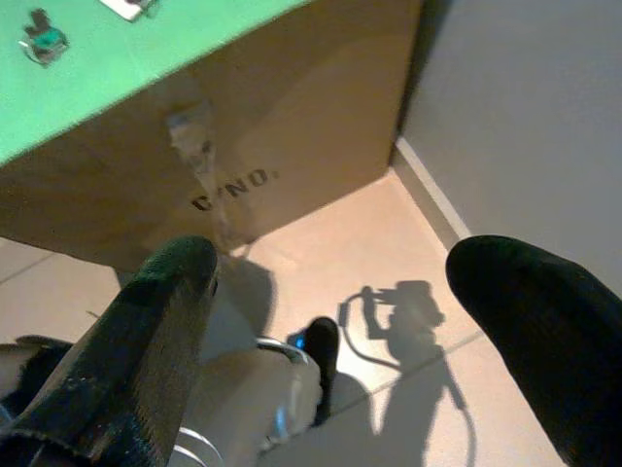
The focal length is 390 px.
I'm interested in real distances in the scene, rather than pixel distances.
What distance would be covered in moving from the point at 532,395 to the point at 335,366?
0.630m

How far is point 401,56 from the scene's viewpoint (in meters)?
0.414

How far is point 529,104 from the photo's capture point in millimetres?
353

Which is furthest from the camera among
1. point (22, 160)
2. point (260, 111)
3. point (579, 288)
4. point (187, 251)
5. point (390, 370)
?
point (390, 370)

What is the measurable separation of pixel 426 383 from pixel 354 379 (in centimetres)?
12.0

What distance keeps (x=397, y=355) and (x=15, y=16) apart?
0.651 m

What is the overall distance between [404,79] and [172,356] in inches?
18.24

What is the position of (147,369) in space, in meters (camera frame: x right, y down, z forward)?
(-0.025, 0.021, 0.061)

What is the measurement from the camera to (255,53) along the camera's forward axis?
1.031ft

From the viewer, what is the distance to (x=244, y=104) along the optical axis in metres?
0.366

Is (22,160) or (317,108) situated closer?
(22,160)

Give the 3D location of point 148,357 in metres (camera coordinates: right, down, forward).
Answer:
(-0.025, 0.020, 0.061)

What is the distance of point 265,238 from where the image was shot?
0.765 m

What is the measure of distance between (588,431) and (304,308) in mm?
659

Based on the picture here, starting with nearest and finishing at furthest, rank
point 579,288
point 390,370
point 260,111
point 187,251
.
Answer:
point 579,288
point 187,251
point 260,111
point 390,370

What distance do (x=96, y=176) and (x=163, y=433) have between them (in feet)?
1.154

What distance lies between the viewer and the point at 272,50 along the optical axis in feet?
1.045

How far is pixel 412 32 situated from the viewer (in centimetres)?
38.5

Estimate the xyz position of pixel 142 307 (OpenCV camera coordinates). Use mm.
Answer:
(-28, 13, 66)

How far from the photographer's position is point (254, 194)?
0.567 m

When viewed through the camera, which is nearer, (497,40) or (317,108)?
(497,40)

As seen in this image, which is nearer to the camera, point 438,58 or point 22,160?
point 22,160

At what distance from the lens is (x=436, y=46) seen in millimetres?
439
